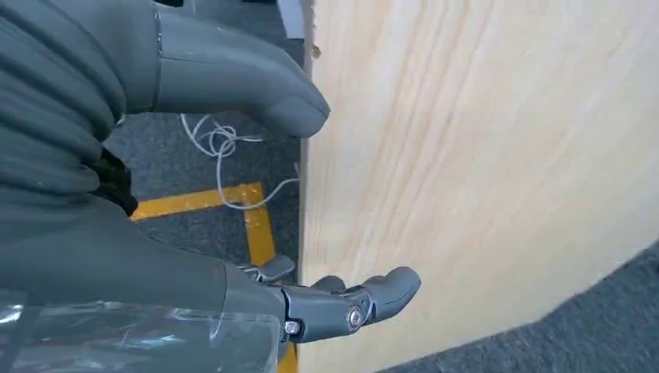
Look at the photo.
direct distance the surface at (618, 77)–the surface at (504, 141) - 0.08 m
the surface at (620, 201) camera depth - 0.37 m
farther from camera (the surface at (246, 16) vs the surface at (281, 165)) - the surface at (246, 16)
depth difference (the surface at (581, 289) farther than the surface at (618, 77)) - 0.44 m
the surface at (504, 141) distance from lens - 0.23 m
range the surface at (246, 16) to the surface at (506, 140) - 1.69 m
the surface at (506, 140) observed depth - 0.23 m
